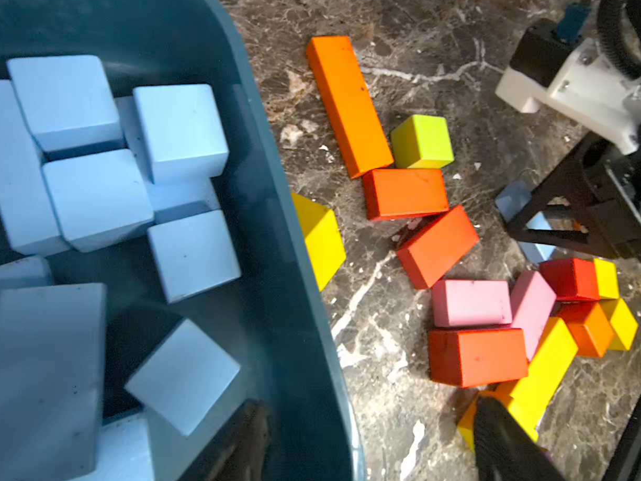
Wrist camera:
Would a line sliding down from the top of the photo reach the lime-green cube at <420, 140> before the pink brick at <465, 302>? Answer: Yes.
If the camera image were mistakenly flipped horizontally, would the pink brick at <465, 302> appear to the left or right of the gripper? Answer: Left.
